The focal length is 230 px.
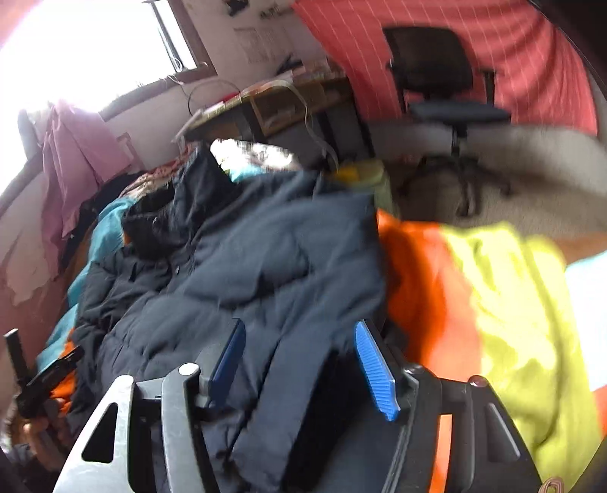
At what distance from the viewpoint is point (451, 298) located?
192mm

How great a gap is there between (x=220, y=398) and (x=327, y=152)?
2.573 feet

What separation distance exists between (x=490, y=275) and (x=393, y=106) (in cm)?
139.4

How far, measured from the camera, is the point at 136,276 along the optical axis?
1.103ft

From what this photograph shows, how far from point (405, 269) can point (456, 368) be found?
5.12 inches

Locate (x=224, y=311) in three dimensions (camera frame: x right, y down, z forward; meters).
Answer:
(-0.072, 0.045, 0.208)

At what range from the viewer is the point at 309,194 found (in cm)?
27.2

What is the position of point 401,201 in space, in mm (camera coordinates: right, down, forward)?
(515, -319, 1092)

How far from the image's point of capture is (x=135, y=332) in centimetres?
21.3

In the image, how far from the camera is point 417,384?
0.063 metres

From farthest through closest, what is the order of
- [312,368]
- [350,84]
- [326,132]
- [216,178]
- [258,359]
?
[326,132]
[350,84]
[216,178]
[258,359]
[312,368]

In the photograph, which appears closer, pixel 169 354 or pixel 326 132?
pixel 169 354

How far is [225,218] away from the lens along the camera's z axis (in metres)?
0.306

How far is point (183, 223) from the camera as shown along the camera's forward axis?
32.9 centimetres

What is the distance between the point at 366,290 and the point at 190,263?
25.5 centimetres

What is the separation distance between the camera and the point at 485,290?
0.606 feet

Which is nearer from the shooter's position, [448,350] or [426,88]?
[448,350]

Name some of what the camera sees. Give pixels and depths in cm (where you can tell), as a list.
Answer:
- wooden desk [273,102]: 63.2 cm
- black office chair [436,83]
